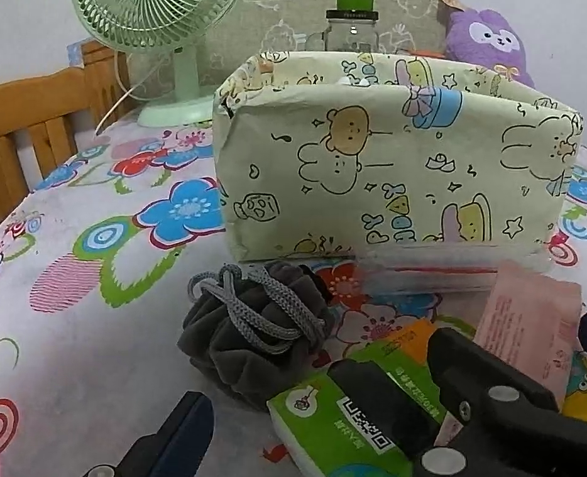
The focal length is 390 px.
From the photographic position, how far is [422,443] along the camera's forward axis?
101 mm

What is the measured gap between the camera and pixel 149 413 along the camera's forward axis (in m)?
0.142

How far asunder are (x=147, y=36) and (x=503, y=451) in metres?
0.505

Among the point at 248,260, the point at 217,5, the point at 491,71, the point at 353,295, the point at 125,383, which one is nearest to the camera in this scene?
the point at 125,383

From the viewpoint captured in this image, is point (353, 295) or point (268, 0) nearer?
point (353, 295)

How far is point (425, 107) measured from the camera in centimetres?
16.5

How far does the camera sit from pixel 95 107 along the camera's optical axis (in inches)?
23.94

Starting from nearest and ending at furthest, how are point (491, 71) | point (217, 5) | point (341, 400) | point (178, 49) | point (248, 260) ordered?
point (341, 400) → point (248, 260) → point (491, 71) → point (217, 5) → point (178, 49)

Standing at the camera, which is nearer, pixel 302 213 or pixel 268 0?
pixel 302 213

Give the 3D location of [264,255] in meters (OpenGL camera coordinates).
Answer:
(-0.016, -0.009, -0.218)

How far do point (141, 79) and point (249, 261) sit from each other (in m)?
0.564

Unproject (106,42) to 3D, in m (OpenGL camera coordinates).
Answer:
(-0.242, 0.254, -0.406)

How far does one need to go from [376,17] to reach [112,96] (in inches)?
17.60

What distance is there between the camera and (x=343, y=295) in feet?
0.639

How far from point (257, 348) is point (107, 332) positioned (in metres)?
0.099

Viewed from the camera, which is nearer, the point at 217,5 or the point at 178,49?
the point at 217,5

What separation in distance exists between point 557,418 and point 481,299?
137 millimetres

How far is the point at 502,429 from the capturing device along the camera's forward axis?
59 mm

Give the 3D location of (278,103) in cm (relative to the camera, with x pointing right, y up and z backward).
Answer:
(-0.8, 5.9, -16.3)

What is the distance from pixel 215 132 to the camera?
17.8 centimetres

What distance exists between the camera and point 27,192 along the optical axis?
28.38 inches

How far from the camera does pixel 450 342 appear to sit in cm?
10.0
